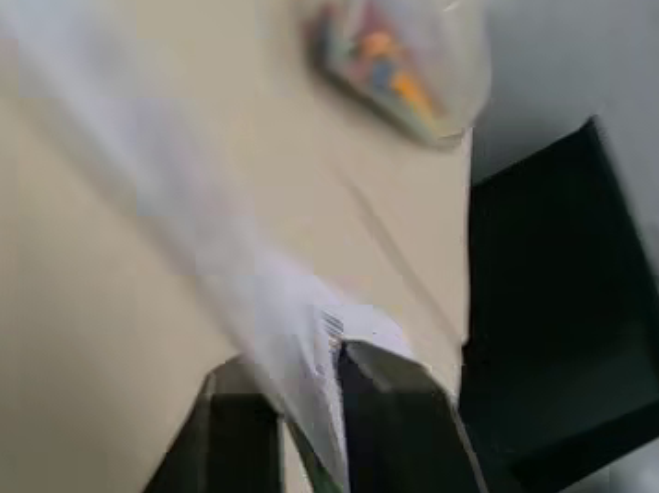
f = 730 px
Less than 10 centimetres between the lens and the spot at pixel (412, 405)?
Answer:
Yes
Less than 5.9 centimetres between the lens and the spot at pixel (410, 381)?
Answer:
No
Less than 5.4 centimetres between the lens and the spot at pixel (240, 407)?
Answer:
No
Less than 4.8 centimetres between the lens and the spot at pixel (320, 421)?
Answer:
No
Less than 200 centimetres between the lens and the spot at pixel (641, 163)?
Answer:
Yes
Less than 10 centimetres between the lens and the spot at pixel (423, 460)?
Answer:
Yes
